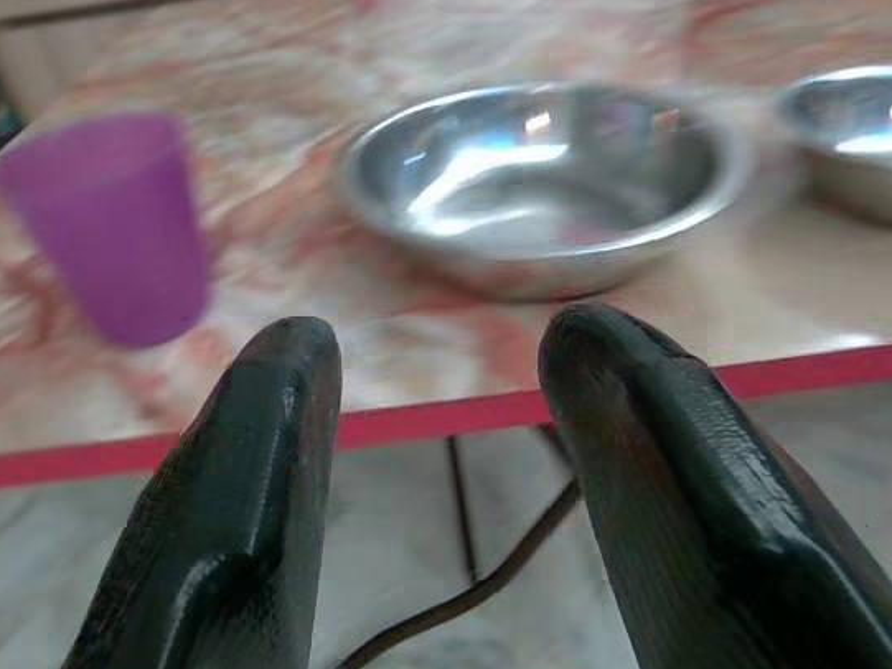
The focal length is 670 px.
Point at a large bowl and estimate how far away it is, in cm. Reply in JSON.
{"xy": [546, 185], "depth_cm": 33.2}
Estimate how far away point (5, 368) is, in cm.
28.1
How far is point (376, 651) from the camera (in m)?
0.812
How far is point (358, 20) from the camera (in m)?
0.735
